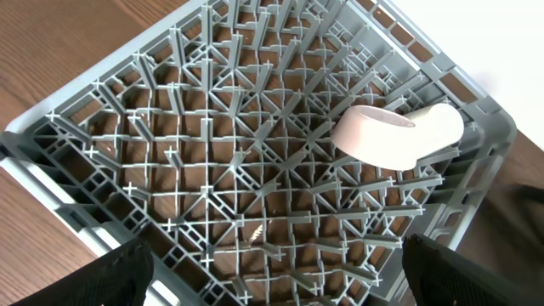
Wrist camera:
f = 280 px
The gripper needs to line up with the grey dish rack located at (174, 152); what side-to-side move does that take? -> left: 0.128 m
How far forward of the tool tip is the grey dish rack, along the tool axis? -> 0.248 m
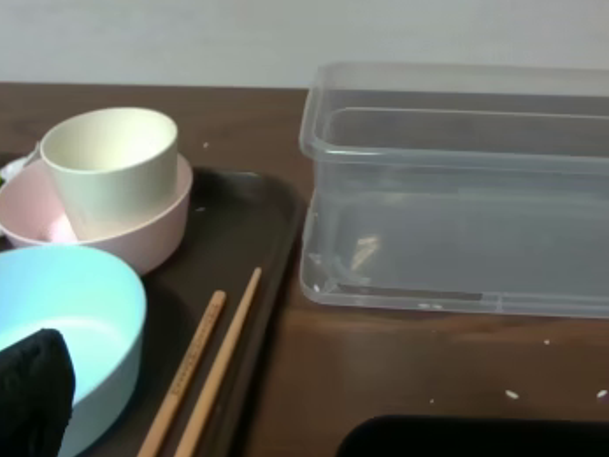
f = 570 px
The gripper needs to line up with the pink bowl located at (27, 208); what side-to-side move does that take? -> left: 0.197 m
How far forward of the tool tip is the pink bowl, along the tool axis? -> 0.238 m
